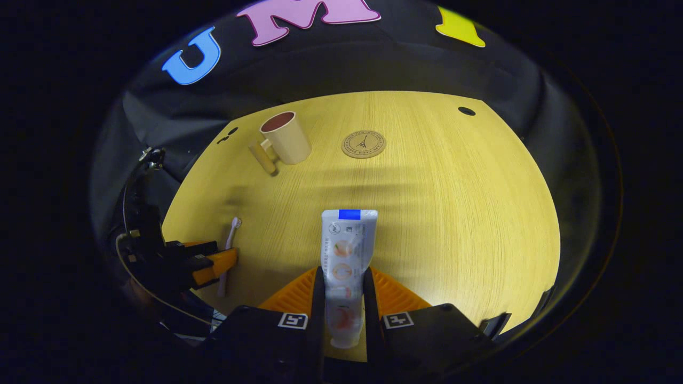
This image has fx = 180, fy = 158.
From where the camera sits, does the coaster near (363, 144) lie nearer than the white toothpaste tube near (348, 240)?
no
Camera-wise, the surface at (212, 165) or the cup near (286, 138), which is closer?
cup near (286, 138)
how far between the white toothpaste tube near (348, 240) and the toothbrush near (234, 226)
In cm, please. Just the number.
27.7
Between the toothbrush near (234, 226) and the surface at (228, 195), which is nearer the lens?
toothbrush near (234, 226)
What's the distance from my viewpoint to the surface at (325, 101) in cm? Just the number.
49.4
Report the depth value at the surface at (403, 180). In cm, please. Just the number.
26.5
